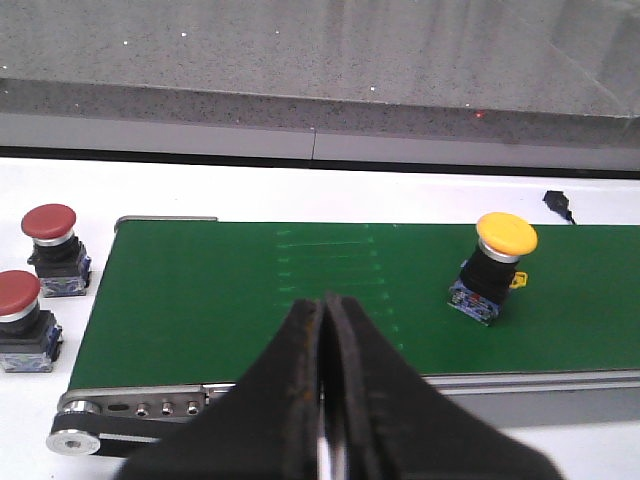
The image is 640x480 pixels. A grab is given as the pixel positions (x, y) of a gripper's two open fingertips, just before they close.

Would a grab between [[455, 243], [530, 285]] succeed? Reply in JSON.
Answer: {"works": true}

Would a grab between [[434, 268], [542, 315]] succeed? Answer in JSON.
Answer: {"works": false, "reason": "slips"}

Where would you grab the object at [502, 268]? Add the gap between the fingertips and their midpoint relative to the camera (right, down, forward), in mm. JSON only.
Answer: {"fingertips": [[451, 244], [537, 282]], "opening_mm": 61, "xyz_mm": [120, 31, 343]}

